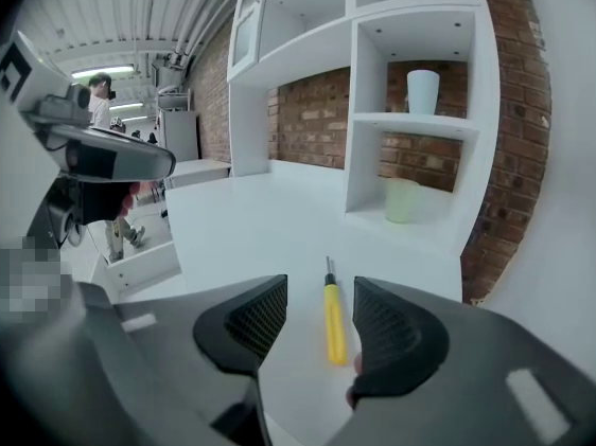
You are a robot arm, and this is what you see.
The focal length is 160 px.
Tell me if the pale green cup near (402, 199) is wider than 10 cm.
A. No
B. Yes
A

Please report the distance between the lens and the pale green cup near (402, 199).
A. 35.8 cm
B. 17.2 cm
A

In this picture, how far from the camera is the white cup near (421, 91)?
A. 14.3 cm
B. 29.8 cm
B

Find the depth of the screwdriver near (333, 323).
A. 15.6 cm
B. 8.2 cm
A

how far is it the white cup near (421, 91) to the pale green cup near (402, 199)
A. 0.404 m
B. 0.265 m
B

